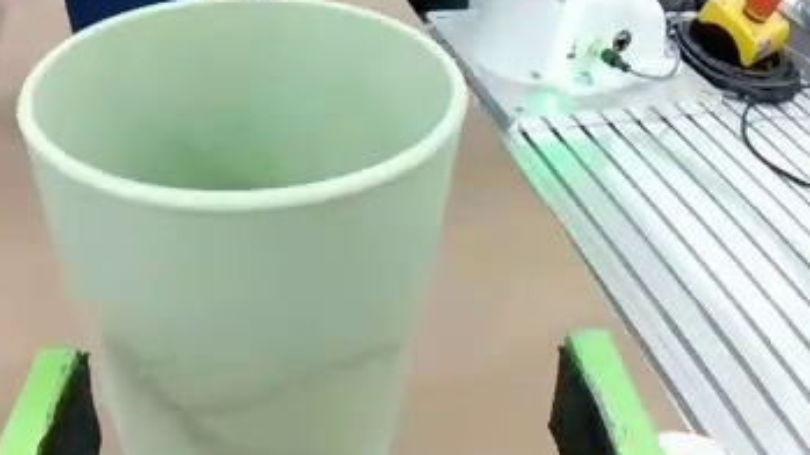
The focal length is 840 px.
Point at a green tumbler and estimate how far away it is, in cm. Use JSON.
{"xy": [244, 154], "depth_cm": 21.1}
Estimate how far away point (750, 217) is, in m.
0.621
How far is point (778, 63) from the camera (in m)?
0.837
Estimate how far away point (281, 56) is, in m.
0.201
